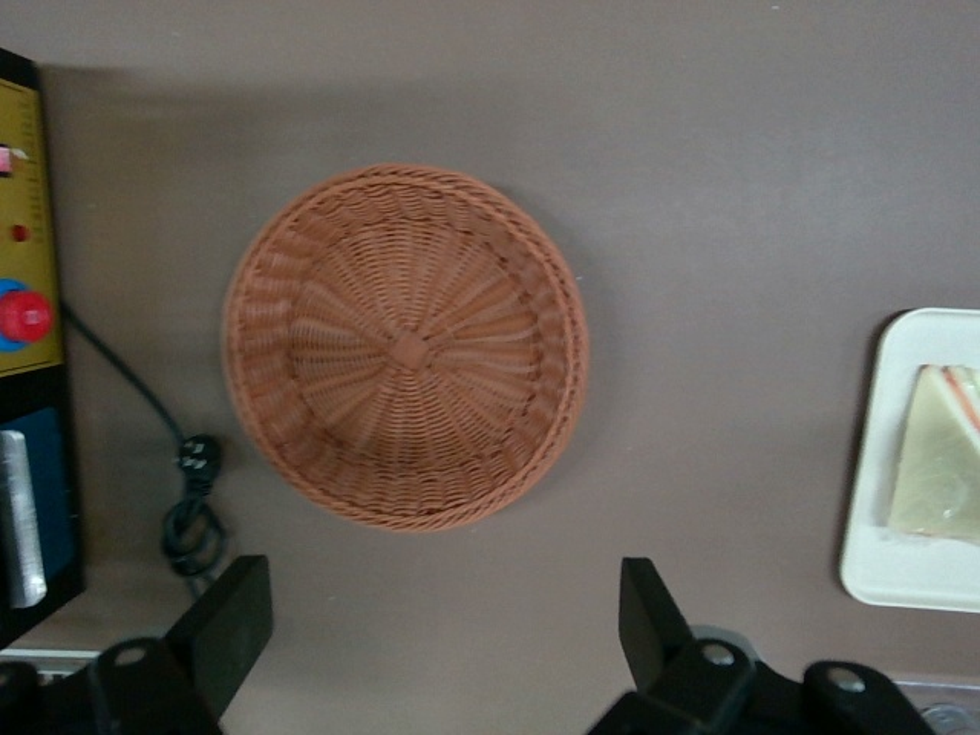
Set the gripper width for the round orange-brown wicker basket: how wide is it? Roughly 28.8 centimeters
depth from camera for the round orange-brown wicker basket Roughly 50.5 centimeters
